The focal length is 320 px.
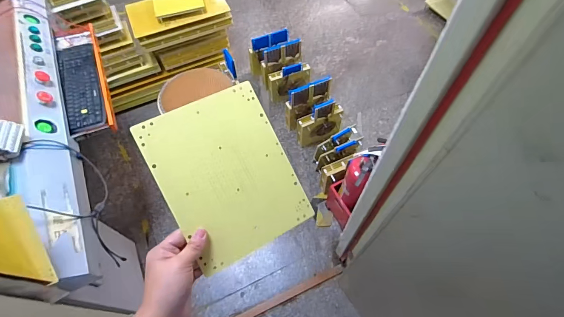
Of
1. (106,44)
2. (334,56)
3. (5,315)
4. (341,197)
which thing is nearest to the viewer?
(5,315)

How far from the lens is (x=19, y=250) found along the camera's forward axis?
0.604 meters

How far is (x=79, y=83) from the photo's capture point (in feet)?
3.649

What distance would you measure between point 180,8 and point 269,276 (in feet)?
4.807

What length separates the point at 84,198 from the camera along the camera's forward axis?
0.874 meters

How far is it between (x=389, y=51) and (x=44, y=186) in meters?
2.356

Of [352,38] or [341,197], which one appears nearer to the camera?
[341,197]

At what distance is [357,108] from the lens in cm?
203.2

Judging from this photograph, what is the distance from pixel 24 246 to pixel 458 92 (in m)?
0.814

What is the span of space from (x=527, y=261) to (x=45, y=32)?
1.581m

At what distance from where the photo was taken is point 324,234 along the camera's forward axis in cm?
157.4

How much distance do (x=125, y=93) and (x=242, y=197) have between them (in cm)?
163.9

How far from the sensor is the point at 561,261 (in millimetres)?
361

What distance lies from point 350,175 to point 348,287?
20.72 inches

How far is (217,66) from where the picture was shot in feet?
6.218

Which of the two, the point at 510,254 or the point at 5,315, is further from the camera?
the point at 5,315

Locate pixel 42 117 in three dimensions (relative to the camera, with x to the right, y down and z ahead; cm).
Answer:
(-70.7, -12.1, 92.9)

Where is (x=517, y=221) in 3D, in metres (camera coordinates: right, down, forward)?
(0.295, 0.078, 0.394)

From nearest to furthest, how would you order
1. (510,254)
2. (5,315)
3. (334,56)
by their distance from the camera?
(510,254)
(5,315)
(334,56)

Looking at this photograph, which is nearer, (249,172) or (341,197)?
(249,172)

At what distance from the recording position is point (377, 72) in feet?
7.516

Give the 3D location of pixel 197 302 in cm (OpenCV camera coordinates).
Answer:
(-37.2, 64.0, 139.6)

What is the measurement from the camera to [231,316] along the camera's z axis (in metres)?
1.379
